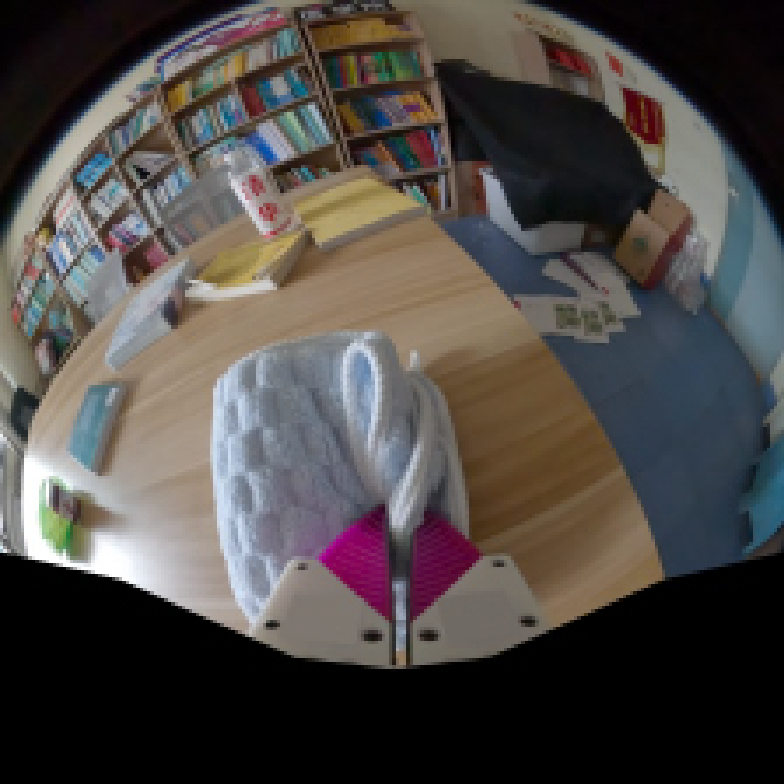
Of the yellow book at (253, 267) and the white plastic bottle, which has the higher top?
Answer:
the white plastic bottle
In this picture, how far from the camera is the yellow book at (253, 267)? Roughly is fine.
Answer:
~42 cm
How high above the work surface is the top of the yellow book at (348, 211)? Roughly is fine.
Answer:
~2 cm
